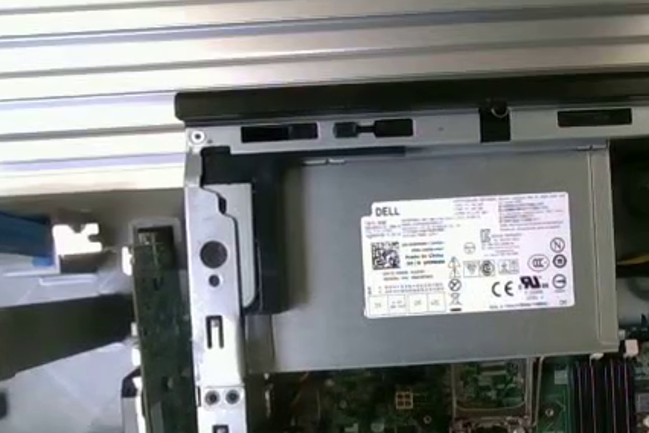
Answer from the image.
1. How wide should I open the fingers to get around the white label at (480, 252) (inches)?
1.7 in.
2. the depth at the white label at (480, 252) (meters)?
0.223 m.
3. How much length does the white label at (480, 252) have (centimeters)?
7.7 cm.
